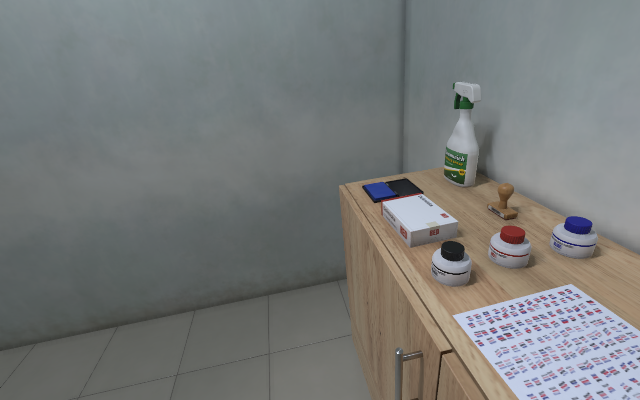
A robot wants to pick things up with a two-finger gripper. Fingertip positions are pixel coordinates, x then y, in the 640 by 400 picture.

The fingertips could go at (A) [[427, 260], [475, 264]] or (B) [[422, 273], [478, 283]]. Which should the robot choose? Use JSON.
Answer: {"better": "A", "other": "misses"}

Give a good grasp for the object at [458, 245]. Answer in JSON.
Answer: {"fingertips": [[425, 258], [478, 268]]}

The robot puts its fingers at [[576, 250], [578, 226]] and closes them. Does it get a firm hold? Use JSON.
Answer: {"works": true}

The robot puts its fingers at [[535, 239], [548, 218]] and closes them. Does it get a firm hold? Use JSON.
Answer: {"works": false, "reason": "misses"}

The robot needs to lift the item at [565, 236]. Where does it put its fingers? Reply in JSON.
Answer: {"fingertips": [[546, 231], [604, 242]]}

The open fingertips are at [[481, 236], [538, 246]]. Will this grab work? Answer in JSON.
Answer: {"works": true}

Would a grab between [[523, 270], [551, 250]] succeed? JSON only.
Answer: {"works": false, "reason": "misses"}

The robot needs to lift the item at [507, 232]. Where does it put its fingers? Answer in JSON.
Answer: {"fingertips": [[483, 242], [537, 252]]}

